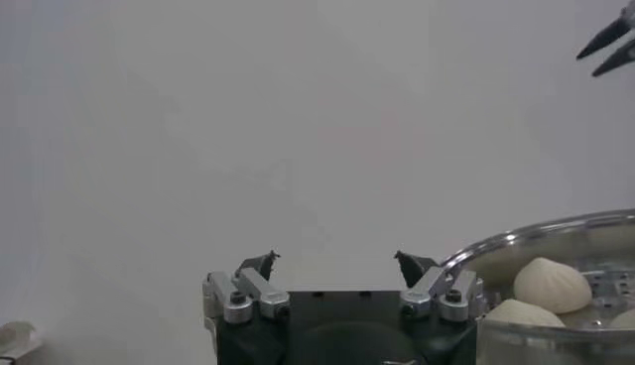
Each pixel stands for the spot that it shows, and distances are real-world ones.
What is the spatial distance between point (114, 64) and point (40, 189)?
0.254 m

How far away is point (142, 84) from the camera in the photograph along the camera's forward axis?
57.4 centimetres

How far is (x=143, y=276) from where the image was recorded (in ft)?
1.917

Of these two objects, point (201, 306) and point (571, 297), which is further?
point (201, 306)

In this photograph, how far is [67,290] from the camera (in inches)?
22.52

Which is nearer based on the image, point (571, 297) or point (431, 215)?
point (571, 297)

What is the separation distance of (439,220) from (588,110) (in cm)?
37.7

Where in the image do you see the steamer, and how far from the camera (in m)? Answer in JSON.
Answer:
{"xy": [556, 230], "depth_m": 0.427}

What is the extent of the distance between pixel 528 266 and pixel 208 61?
0.587 m

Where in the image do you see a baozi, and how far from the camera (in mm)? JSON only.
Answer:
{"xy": [551, 286], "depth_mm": 366}

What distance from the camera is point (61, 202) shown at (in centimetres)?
56.7

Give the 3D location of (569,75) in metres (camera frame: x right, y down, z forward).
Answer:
(0.496, -0.214, 0.641)

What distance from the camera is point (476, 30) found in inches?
24.57

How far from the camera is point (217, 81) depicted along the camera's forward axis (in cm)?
58.6

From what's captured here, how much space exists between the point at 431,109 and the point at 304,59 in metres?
0.258

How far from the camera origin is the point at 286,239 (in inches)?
23.89

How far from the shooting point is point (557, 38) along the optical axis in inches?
25.09

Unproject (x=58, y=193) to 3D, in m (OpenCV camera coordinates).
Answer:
(-0.458, 0.018, 0.567)
